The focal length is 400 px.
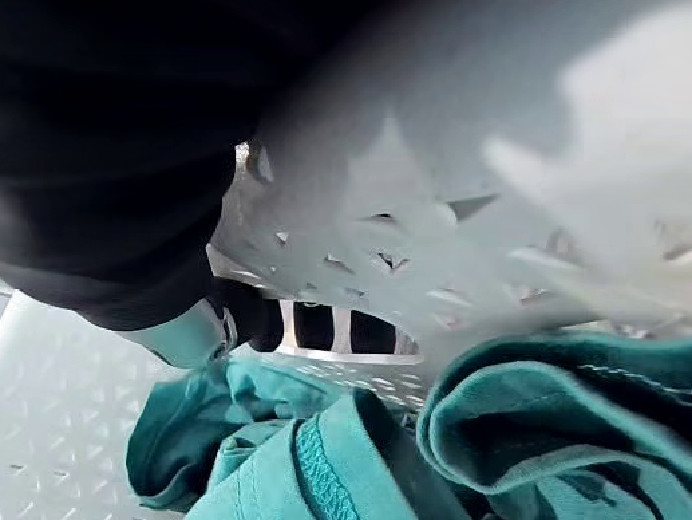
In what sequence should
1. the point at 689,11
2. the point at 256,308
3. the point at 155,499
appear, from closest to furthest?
the point at 689,11
the point at 256,308
the point at 155,499

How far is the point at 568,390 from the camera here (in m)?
0.068

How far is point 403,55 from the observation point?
49 mm

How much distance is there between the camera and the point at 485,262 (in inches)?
2.60

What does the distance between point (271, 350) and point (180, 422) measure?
102 mm

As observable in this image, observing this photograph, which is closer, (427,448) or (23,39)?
(23,39)

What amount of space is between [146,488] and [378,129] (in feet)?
0.698

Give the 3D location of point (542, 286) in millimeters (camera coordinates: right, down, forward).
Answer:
(31, 4, 64)

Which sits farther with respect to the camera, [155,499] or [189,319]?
[155,499]

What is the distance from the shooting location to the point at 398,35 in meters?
0.048

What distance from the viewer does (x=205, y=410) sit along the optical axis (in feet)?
0.661

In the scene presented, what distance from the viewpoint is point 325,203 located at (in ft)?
0.239

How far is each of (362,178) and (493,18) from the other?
29 mm

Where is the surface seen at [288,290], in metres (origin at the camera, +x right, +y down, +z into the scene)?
(-0.015, 0.008, 0.107)

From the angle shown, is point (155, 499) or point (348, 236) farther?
point (155, 499)

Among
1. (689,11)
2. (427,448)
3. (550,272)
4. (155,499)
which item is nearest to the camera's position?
(689,11)

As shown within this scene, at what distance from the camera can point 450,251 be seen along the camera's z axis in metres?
0.068

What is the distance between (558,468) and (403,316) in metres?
0.042

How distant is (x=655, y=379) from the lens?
0.061m

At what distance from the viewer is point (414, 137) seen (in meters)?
0.055

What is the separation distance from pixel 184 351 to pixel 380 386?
0.065 metres

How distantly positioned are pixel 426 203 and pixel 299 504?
0.251 feet

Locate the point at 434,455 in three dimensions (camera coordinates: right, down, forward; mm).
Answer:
(20, 44, 88)
